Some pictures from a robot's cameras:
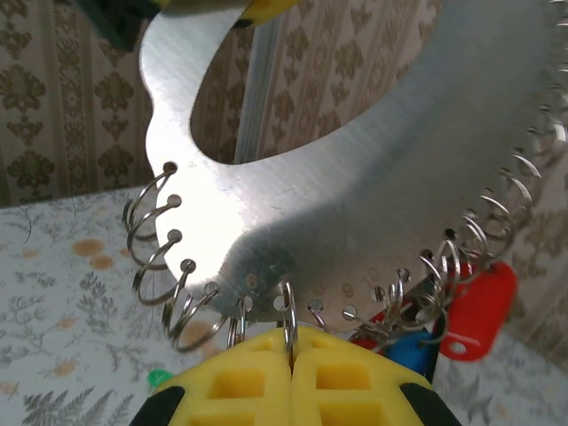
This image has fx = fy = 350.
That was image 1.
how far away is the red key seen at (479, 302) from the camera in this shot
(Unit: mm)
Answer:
Its depth is about 117mm.
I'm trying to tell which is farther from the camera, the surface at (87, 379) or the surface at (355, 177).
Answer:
I think the surface at (87, 379).
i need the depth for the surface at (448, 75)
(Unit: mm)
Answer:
Approximately 111mm.
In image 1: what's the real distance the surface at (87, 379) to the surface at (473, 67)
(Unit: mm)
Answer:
Estimated: 393mm.
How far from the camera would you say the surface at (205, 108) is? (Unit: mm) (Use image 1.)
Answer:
The camera is 774mm from the surface at (205, 108).
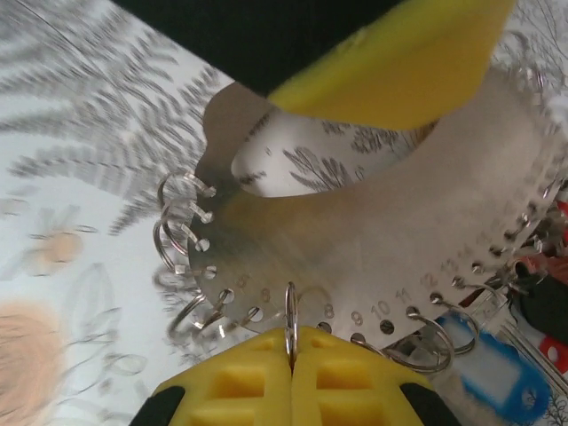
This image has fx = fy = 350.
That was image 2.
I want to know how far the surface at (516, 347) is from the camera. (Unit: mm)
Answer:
The surface at (516, 347) sits about 127mm away.
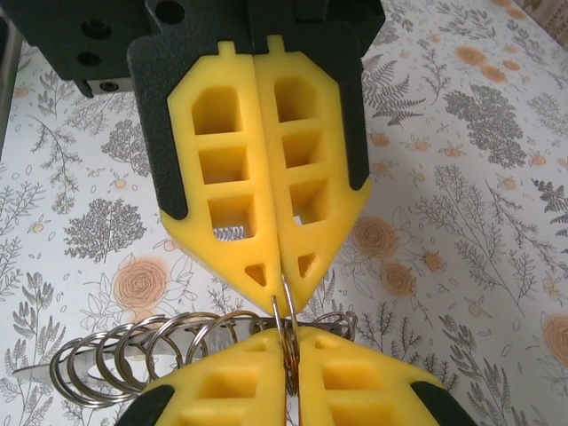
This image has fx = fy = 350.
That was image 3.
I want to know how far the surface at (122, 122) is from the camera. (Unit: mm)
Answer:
About 345mm from the camera.
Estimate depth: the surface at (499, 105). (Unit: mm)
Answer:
It's roughly 413mm from the lens.
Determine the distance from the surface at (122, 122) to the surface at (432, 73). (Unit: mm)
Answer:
Close to 370mm.
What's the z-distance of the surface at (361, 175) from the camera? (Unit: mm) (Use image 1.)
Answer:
It's roughly 108mm from the lens.
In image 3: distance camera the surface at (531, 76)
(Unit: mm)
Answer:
I'd say 449mm.
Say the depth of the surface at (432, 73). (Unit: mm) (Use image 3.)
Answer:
Depth: 433mm.
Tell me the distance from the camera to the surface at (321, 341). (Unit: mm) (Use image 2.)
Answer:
Roughly 81mm from the viewpoint.
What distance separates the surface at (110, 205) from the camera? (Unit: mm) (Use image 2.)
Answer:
The depth is 129mm.
